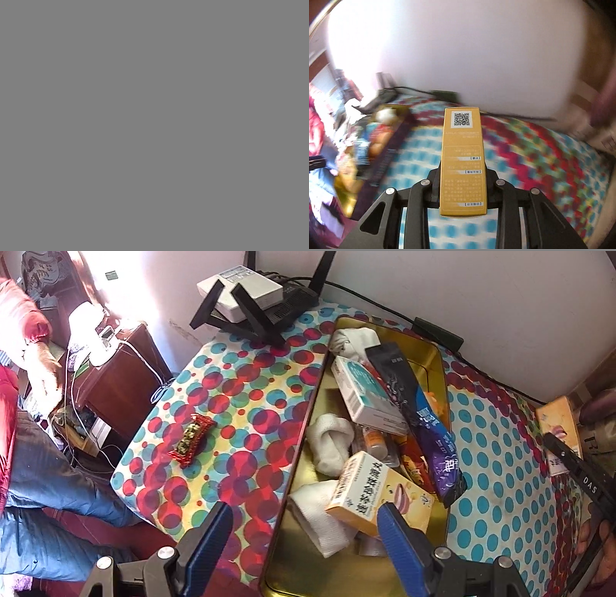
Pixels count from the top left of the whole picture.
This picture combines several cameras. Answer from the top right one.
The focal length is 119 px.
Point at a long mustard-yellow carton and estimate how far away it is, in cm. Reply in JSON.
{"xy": [462, 162], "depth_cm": 7.9}
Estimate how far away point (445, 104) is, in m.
0.347
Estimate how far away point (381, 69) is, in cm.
32.9
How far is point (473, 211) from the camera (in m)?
0.060
